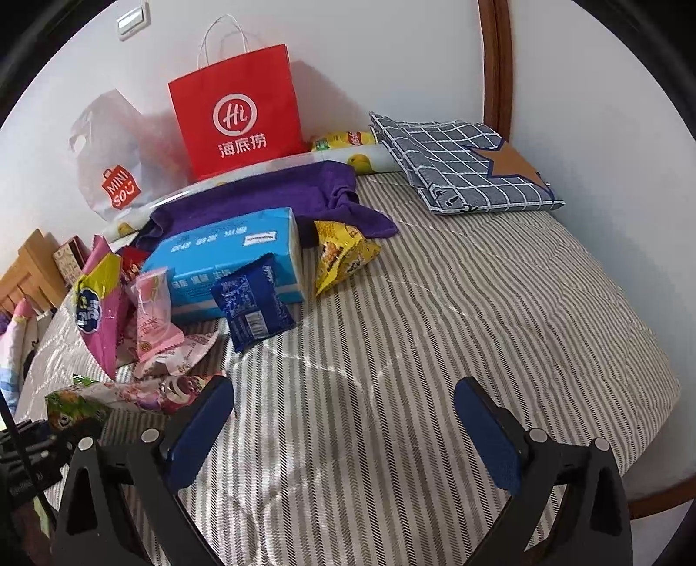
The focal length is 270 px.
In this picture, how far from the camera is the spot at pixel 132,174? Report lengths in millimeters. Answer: Maybe 363 millimeters.
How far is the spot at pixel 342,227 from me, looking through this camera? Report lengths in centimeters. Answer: 21.0 centimeters or so.
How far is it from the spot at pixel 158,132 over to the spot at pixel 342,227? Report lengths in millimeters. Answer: 530 millimeters
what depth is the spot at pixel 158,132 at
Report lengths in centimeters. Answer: That's 38.1 centimeters.
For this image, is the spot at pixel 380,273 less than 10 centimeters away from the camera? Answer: no
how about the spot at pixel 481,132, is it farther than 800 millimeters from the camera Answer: no
